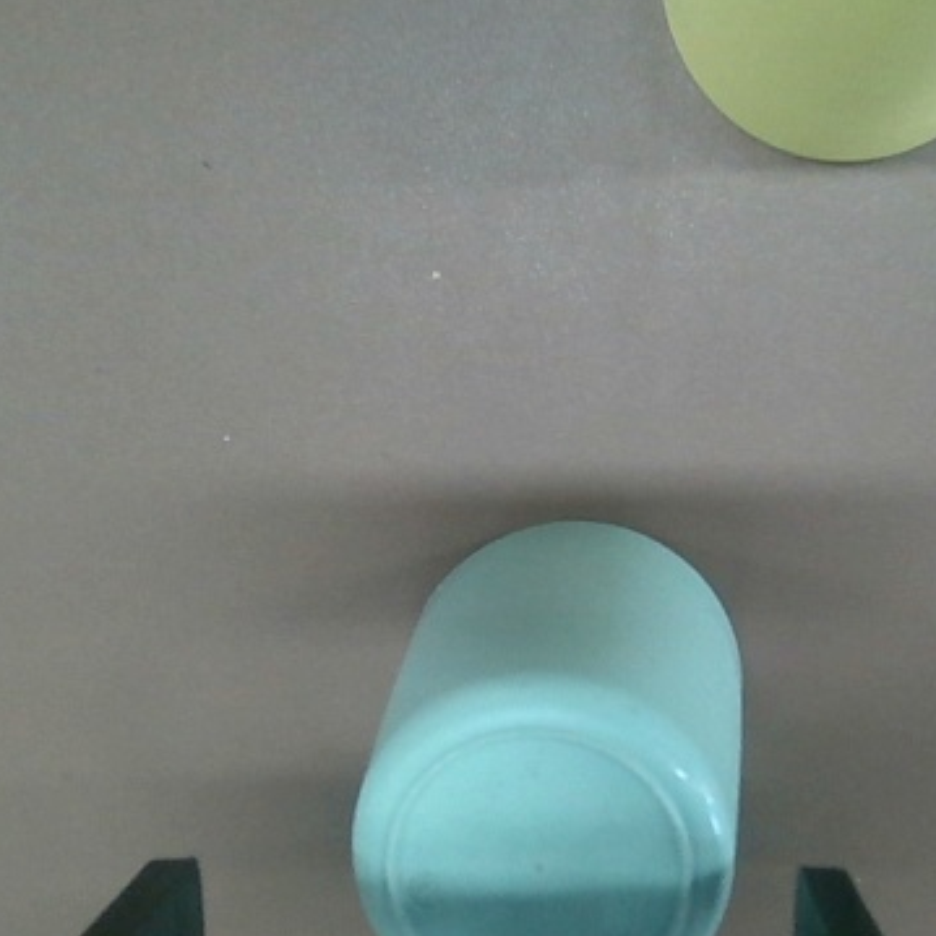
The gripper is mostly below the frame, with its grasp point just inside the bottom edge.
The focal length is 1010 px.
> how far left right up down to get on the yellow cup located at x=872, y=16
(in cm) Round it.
5 right, 13 up
